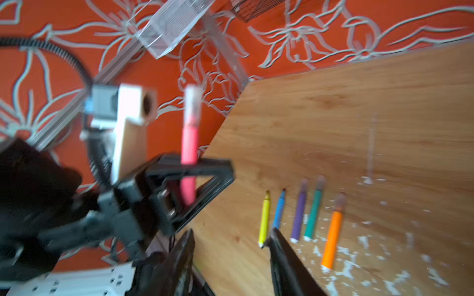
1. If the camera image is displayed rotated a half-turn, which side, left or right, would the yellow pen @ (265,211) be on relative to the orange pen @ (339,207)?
right
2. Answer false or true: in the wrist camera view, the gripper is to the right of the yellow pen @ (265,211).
false
